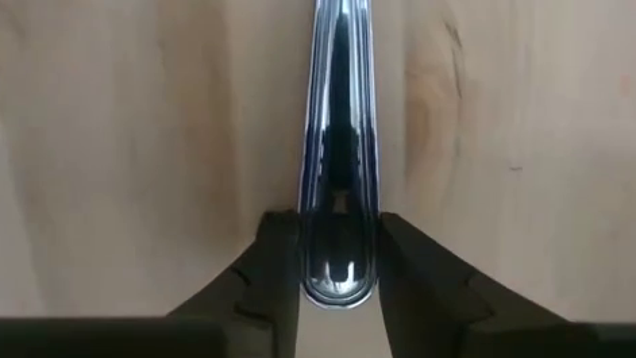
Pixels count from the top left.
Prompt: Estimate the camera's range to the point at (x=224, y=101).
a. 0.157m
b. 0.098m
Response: b

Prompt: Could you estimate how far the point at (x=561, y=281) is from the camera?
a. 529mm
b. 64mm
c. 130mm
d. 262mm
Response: c

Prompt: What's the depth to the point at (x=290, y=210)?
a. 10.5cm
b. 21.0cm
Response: a

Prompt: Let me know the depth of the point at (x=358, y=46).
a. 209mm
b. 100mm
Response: b

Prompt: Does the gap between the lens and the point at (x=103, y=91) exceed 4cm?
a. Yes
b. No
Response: a

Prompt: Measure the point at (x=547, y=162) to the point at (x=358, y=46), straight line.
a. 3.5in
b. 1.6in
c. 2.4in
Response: c

